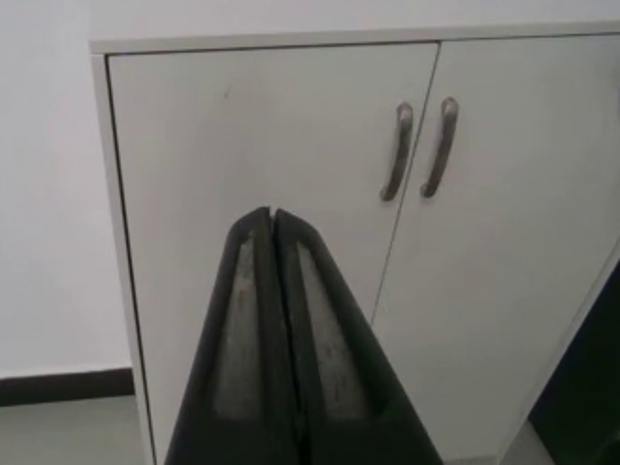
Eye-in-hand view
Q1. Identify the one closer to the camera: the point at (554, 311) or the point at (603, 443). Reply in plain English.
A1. Of the point at (554, 311) and the point at (603, 443), nearest the camera position is the point at (554, 311).

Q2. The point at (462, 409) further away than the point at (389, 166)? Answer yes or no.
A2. Yes

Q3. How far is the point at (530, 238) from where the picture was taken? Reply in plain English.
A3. The point at (530, 238) appears at a camera distance of 585 millimetres.

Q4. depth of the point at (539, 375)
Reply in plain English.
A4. The point at (539, 375) sits 739 millimetres from the camera.

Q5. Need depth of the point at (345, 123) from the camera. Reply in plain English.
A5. From where the picture was taken, the point at (345, 123) is about 454 millimetres away.

